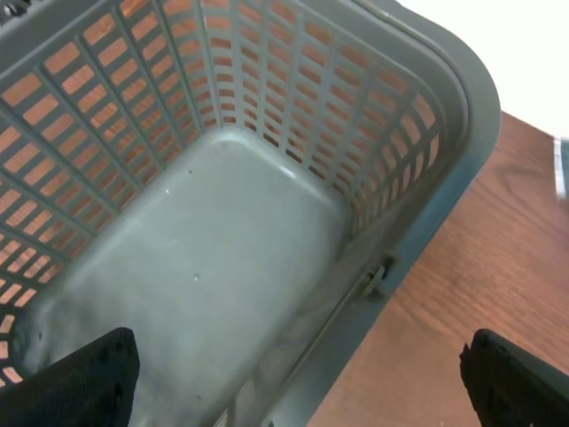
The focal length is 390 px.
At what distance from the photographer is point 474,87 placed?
0.23 meters

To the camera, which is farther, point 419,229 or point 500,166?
point 500,166

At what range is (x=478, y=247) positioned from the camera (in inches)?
19.42

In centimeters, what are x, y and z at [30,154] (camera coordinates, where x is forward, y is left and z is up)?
(31.5, 20.4, 4.7)

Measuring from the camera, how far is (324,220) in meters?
0.47

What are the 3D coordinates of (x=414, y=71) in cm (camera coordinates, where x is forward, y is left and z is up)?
(25.8, -8.8, 9.6)

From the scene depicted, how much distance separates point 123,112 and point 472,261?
43.9cm

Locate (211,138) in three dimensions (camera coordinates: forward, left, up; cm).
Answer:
(49.4, 9.2, 9.6)

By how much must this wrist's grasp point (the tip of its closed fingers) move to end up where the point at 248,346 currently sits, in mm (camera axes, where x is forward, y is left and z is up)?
(322, 41, -110)

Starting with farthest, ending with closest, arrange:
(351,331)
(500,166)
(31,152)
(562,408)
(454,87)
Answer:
(500,166) > (31,152) > (454,87) > (351,331) > (562,408)

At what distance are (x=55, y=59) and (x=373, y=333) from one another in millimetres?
408

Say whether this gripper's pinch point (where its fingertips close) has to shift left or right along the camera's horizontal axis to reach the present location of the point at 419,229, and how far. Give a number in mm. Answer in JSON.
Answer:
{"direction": "right", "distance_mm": 70}

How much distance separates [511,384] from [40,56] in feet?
1.03

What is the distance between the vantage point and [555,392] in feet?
0.20

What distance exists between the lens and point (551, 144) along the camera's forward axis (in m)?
0.55

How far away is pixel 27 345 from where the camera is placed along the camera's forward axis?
40.5cm

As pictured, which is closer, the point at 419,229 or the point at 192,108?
the point at 419,229

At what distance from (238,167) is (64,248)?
0.693 feet

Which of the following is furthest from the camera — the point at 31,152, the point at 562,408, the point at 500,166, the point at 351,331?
the point at 500,166

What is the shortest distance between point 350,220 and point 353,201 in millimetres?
26

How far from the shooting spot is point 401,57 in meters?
0.26

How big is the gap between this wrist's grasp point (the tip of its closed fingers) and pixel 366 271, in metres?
0.12

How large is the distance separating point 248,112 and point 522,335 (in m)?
0.43

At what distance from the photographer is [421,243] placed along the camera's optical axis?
0.668 ft

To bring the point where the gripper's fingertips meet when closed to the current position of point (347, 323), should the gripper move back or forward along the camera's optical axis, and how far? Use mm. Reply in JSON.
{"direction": "forward", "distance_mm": 97}

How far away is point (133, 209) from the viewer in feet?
1.49

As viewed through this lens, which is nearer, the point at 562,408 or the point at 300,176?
the point at 562,408
